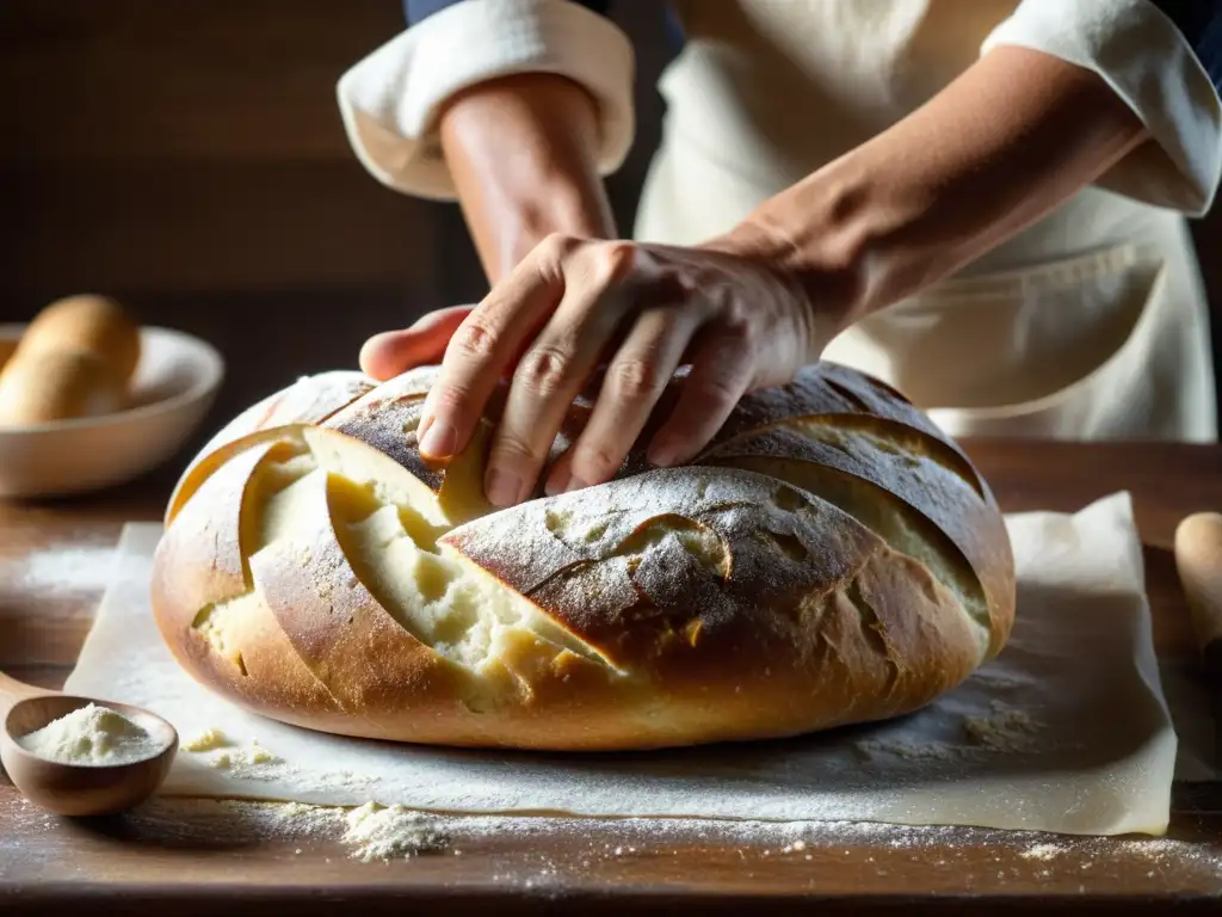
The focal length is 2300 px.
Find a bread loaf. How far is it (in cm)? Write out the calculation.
Position in the image: (587, 572)
Edges: (153, 584), (1008, 572)
Apparent size = √((1008 − 153)² + (584 − 572)²) = 855 px
True size ≈ 31.8 cm
Distance = focal length × true size ÷ apparent size = 2300 × 31.8 ÷ 855 = 85.5 cm
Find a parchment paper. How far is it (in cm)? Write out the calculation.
Position in the image: (914, 767)
Edges: (76, 690), (1162, 715)
Apparent size = √((1162 − 76)² + (715 − 690)²) = 1086 px
True size ≈ 40.5 cm
Distance = focal length × true size ÷ apparent size = 2300 × 40.5 ÷ 1086 = 85.8 cm
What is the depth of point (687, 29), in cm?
120.5
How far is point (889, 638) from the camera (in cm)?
85.8
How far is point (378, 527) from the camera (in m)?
0.868
